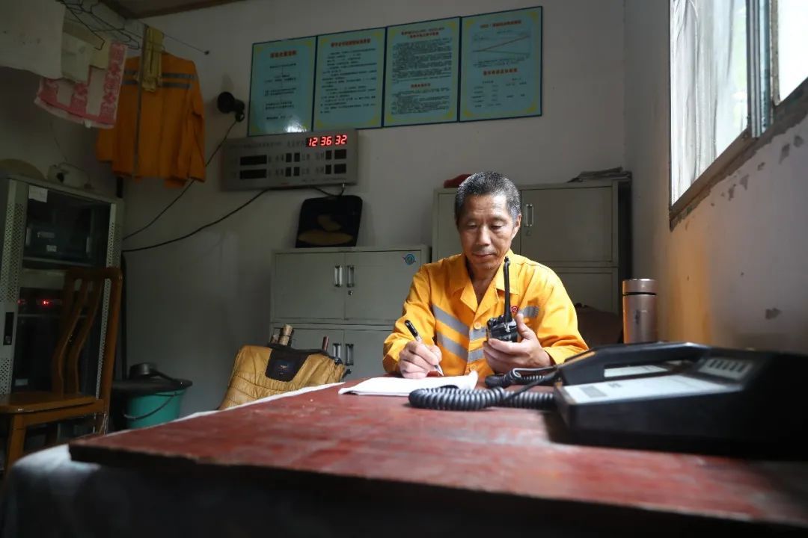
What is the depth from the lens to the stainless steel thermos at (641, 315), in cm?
134.2
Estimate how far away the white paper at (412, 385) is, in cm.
106.5
